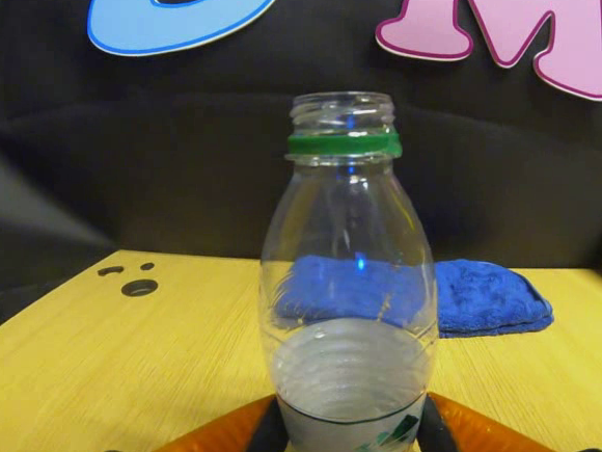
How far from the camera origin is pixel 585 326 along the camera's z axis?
0.290 metres

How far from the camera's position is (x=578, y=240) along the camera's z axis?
1.440ft

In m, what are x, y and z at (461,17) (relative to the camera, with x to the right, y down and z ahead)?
(0.172, -0.291, 0.293)

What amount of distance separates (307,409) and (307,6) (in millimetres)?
412

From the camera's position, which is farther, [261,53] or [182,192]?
[182,192]

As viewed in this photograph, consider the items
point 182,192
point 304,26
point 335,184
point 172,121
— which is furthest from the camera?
point 182,192

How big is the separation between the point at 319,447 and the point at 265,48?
0.406m

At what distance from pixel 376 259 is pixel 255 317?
302mm

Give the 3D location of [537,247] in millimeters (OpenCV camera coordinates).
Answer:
(382, 35, 452)

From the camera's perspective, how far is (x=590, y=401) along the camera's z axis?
0.562 feet

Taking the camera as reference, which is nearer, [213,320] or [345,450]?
[345,450]

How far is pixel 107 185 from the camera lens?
447 mm

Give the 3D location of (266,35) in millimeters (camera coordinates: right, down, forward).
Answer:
(-51, -248, 330)

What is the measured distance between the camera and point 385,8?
30.3 cm

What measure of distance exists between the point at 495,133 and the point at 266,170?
0.301 m

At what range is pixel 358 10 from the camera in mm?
307

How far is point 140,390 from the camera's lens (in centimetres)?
23.4

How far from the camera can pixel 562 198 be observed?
0.403 metres

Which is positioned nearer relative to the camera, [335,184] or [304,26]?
[335,184]

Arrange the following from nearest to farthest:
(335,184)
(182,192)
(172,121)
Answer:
(335,184) < (172,121) < (182,192)

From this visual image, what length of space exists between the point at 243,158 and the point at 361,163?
354 millimetres

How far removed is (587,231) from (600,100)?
0.875 feet

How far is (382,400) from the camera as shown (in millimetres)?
85
